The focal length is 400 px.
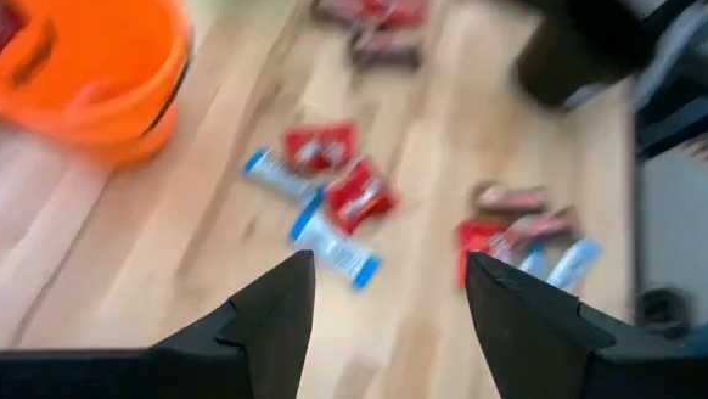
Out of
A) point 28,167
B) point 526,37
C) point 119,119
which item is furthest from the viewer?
point 526,37

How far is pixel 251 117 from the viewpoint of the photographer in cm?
43.9

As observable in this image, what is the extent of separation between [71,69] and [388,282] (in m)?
0.373

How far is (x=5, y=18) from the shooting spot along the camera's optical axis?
31.4 cm

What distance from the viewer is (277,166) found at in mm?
411

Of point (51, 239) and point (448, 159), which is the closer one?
point (51, 239)

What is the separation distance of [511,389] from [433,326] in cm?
33.4

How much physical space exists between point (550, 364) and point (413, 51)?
49.1 cm

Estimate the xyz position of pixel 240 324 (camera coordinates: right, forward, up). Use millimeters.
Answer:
(-19, 65, -21)

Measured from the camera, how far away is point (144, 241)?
0.368 metres

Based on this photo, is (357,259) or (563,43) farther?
(563,43)

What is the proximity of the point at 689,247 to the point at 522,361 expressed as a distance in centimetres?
209.1

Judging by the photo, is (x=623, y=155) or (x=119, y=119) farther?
(x=623, y=155)

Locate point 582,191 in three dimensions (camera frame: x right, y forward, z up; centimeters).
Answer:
(29.9, 51.2, 1.0)

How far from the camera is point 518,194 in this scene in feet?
1.523

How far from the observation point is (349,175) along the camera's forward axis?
0.430 m

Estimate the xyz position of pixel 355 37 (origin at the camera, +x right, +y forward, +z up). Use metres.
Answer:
(0.002, 0.506, 0.209)

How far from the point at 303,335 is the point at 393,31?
1.696 feet

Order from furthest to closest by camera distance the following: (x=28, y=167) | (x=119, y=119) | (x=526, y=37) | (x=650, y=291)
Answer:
1. (x=526, y=37)
2. (x=650, y=291)
3. (x=28, y=167)
4. (x=119, y=119)

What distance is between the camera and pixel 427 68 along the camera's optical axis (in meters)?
0.526

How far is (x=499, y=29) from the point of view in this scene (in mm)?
589

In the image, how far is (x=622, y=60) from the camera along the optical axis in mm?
509
